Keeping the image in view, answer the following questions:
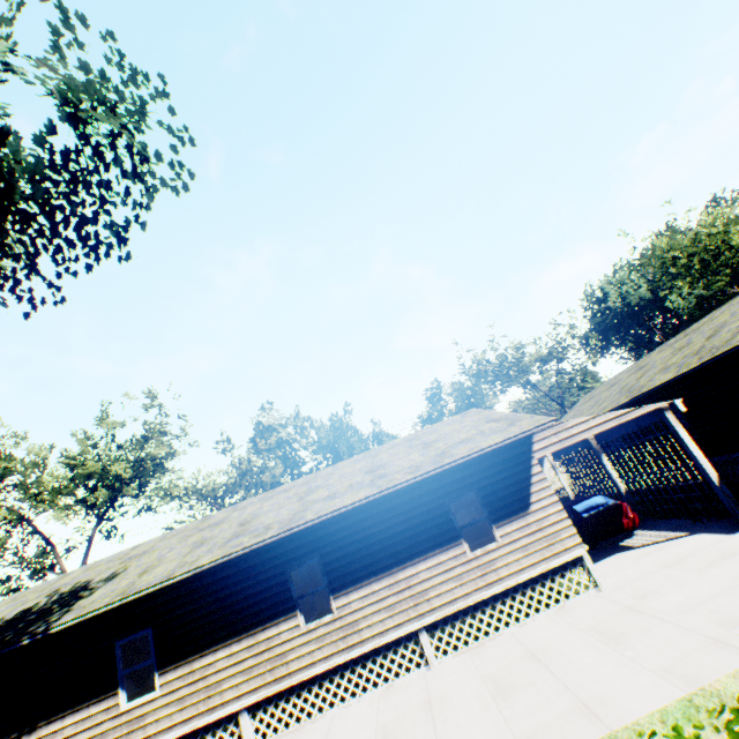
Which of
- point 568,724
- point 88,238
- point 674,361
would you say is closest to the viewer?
point 568,724

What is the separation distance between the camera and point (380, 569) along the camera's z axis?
10508mm

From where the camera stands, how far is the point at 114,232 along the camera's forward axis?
10.2 metres

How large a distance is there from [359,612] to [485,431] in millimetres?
6471

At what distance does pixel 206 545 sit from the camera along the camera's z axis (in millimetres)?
11359

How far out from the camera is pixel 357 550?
35.2 feet

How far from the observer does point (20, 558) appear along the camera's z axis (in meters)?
22.2

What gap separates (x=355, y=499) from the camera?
33.2 feet

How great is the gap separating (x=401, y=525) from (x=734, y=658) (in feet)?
23.0

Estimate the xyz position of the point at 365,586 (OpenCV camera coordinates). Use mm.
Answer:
(-113, 6079, 10375)

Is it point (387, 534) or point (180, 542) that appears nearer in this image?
point (387, 534)

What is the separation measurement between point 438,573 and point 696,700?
5954mm

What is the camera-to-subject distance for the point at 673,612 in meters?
7.52

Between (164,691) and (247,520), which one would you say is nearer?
(164,691)

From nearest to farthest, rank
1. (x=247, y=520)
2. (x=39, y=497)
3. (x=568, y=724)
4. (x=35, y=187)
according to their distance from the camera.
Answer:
(x=568, y=724)
(x=35, y=187)
(x=247, y=520)
(x=39, y=497)

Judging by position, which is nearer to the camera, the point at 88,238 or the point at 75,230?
the point at 75,230

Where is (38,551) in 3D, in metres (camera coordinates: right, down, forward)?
(-20.12, 11.06, 22.47)

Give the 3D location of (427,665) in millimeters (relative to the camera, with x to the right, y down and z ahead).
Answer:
(1525, 7746, 9664)

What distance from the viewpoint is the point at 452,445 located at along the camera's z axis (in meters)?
12.0

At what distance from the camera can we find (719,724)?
183 inches

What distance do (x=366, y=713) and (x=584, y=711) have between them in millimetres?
5277

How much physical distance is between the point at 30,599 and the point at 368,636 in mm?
12676

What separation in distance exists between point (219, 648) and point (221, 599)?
1.14m
